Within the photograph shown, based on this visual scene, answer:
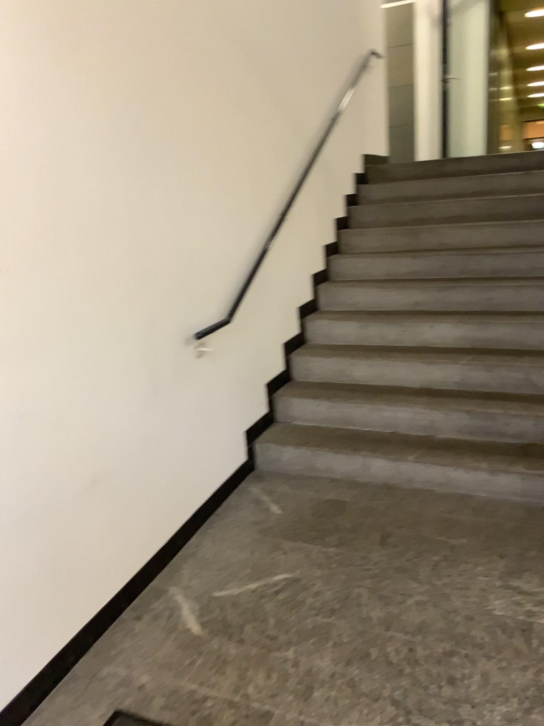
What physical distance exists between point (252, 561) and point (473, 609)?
850 millimetres

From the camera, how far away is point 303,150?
3.79 metres

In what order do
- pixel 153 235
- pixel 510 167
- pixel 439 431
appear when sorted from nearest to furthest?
pixel 153 235, pixel 439 431, pixel 510 167

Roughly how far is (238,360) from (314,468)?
2.20ft

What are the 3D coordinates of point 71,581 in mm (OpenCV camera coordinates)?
(-644, 728, 1930)

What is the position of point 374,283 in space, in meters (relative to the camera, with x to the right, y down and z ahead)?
(0.71, -0.49, 4.15)

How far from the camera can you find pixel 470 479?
278 centimetres

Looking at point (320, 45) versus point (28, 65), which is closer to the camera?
point (28, 65)

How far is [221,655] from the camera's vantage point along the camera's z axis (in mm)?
1929

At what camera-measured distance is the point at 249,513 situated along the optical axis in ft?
9.10

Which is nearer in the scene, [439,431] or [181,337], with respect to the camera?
[181,337]

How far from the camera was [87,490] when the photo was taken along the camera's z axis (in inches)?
78.3

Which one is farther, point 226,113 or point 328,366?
point 328,366

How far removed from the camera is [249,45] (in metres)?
3.01

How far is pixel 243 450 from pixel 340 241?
2.21 meters

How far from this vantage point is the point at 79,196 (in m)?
1.90

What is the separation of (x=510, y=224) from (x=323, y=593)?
3.12 meters

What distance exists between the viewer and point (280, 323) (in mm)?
3541

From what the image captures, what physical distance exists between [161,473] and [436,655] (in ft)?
3.90

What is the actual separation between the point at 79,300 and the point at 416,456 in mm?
1831

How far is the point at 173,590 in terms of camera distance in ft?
7.41

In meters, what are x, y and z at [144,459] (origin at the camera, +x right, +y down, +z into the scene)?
(-0.48, 0.40, 2.30)

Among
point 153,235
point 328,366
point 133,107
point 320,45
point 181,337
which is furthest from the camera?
point 320,45
